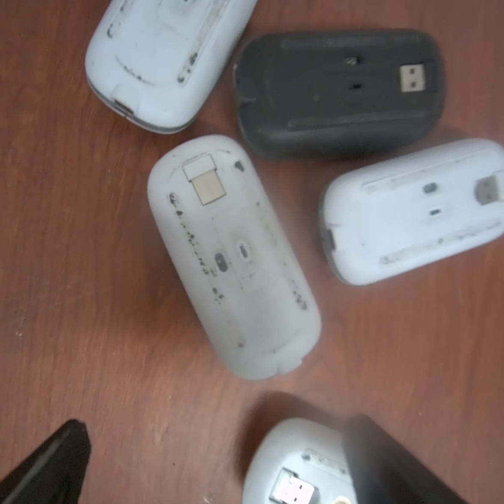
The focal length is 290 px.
Question: As seen in the frame, on which horizontal side of the fingertips is the upside-down black mouse seen at 339,93? Return JSON.
Answer: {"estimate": "right"}

Question: Vertically in the frame, which direction is the upside-down white mouse seen at 290,470 from the upside-down black mouse seen at 339,93: down or up? Return JSON.
Answer: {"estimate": "down"}

Question: which side of the image does the upside-down white mouse seen at 290,470 need to move toward to line up with the gripper? Return JSON.
Answer: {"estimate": "left"}

